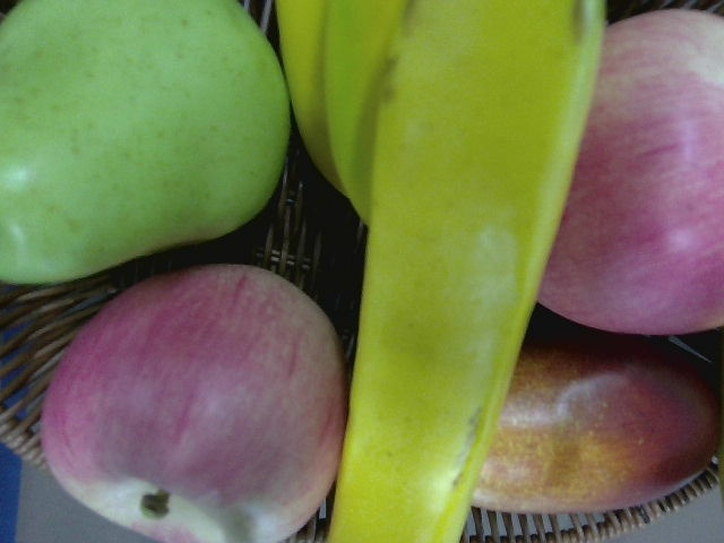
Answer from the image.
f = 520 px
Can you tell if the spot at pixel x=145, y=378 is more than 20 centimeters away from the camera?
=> No
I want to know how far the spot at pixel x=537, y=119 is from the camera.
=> 8.3 centimeters
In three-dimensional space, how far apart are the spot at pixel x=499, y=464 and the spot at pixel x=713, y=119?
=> 10.8 centimeters
